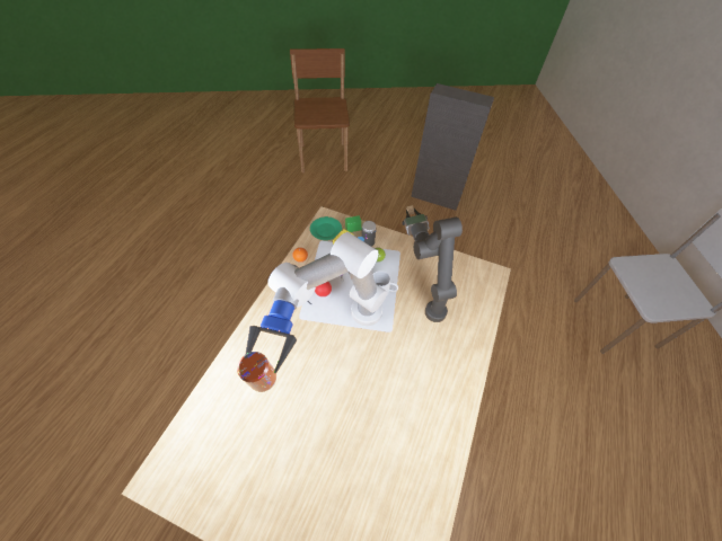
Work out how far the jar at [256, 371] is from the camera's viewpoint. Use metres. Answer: Its depth is about 0.96 m.
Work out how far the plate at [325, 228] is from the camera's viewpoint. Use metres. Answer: Its depth is about 1.81 m.
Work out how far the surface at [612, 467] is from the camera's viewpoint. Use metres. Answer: Its depth is about 2.01 m.
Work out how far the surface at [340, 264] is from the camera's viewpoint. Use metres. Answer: Its depth is about 1.10 m.
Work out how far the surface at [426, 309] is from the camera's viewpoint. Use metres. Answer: Its depth is about 1.52 m.
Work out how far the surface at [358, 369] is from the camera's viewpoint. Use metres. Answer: Its depth is about 1.40 m.
